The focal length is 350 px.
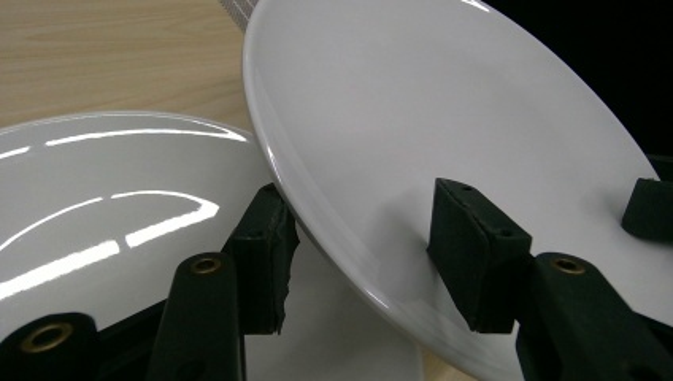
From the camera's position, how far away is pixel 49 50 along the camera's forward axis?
0.19 metres

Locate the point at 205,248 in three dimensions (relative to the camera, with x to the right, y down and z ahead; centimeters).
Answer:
(-6.0, 2.6, 15.6)

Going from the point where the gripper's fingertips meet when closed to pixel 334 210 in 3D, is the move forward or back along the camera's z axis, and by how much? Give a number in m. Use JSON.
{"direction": "back", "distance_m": 0.020}

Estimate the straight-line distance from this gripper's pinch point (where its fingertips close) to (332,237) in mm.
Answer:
29

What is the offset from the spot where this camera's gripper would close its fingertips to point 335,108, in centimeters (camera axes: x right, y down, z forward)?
(-1.0, -3.5, 0.0)

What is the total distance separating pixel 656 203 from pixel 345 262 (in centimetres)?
14.4

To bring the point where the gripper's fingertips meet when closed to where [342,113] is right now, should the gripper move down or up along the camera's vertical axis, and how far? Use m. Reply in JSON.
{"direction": "up", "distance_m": 0.033}

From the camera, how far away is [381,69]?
14.5 centimetres

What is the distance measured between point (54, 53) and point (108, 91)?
3.7 cm

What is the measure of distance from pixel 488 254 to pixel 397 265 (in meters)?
0.03

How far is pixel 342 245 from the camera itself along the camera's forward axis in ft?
0.29

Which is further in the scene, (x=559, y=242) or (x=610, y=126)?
(x=610, y=126)

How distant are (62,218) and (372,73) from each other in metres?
0.14

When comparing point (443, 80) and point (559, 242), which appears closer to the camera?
point (559, 242)

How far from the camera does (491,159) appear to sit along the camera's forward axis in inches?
6.18

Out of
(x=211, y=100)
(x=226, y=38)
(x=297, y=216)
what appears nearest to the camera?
(x=297, y=216)

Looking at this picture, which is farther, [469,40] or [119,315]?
[469,40]

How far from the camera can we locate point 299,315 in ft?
0.51

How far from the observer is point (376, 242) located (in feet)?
0.31

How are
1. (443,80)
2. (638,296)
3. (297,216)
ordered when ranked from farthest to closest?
(443,80), (638,296), (297,216)

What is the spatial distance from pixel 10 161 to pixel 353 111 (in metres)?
0.13

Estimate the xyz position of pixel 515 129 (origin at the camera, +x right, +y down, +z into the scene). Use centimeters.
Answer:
(9.0, -3.1, 17.4)

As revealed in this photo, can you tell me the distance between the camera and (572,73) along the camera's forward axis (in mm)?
197

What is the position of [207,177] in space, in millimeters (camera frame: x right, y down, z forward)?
(-63, -7, 168)

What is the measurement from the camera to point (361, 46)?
0.14 metres

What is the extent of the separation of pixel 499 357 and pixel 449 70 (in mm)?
137

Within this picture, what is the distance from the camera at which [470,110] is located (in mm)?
167
